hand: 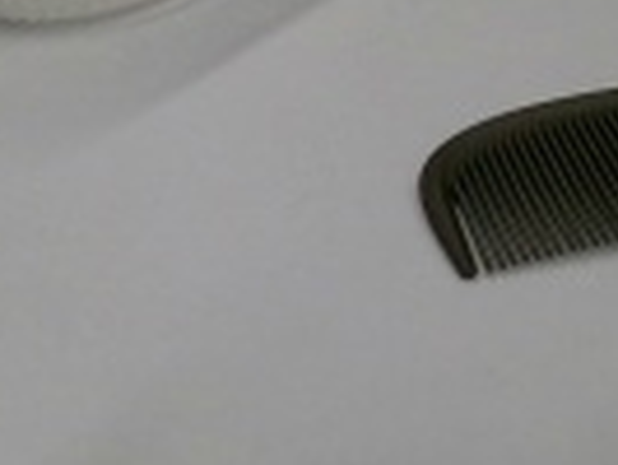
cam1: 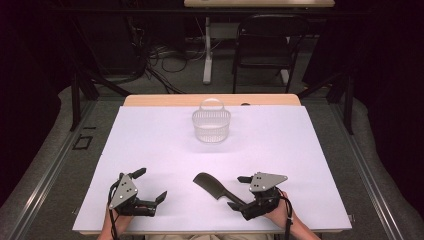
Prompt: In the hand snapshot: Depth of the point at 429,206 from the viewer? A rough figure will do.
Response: I'd say 25 cm.

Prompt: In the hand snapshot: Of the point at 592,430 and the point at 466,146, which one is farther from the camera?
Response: The point at 466,146 is more distant.

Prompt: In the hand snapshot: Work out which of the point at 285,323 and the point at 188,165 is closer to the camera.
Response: The point at 285,323 is nearer.

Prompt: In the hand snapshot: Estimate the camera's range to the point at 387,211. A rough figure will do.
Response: The depth is 25 cm.

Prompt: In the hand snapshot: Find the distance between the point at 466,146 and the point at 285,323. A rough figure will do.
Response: roughly 7 cm

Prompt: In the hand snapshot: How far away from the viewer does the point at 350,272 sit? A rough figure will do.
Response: Somewhere near 23 cm.

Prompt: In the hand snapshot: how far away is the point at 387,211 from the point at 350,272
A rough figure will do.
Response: It's about 2 cm.

